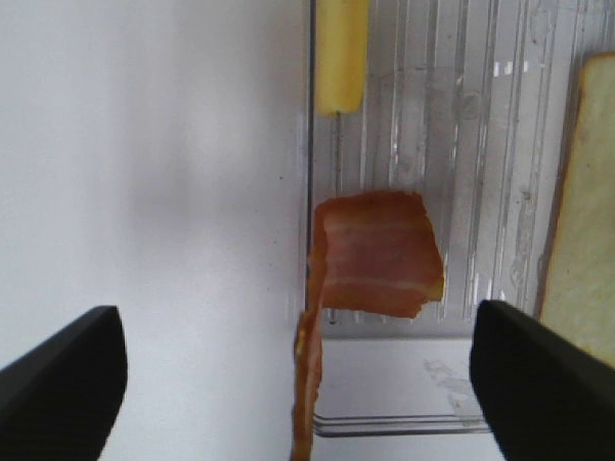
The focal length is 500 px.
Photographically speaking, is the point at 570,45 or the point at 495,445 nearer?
the point at 570,45

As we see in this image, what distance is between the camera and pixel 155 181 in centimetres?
18.2

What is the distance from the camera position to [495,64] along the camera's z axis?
0.185 m

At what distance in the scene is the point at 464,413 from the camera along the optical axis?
0.167 meters

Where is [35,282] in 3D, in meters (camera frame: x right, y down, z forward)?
(-0.100, 0.019, 0.186)

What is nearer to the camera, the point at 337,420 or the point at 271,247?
the point at 337,420

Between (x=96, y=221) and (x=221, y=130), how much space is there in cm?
5.6

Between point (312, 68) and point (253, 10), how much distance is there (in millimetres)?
28

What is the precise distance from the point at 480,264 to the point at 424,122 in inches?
2.41

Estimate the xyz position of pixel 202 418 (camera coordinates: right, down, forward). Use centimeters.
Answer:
(-4.2, 7.5, 20.5)

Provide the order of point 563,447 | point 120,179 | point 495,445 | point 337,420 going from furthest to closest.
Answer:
point 495,445, point 120,179, point 337,420, point 563,447

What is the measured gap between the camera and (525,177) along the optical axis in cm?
19.6

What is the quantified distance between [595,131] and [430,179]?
0.058m

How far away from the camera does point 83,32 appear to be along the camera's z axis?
168 mm

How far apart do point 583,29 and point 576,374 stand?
150 millimetres

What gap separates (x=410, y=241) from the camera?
192 millimetres

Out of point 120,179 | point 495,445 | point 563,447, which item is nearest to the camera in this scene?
point 563,447

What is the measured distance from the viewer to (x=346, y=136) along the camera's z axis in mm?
186

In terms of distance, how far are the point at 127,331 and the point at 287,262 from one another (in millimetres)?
66

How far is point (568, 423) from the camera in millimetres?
86

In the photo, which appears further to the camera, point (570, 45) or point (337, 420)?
point (570, 45)

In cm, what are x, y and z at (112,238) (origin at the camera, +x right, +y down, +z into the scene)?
(-7.2, 0.3, 18.5)

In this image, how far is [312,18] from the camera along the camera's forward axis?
175mm
